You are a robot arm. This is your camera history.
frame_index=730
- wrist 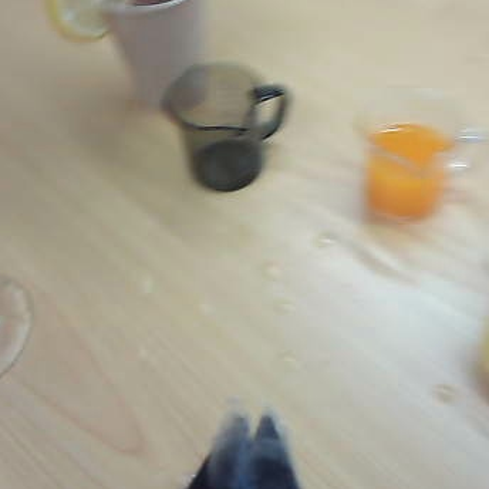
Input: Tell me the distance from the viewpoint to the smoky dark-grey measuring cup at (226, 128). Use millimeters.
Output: 369 mm
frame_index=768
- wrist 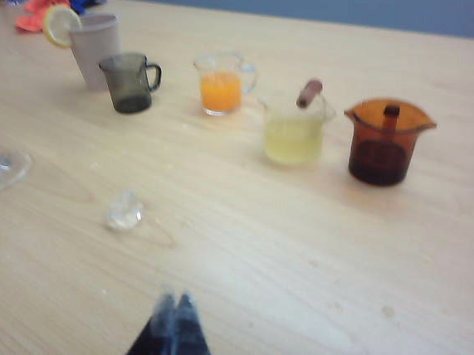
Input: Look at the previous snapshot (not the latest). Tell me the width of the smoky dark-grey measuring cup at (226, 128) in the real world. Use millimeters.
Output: 66 mm
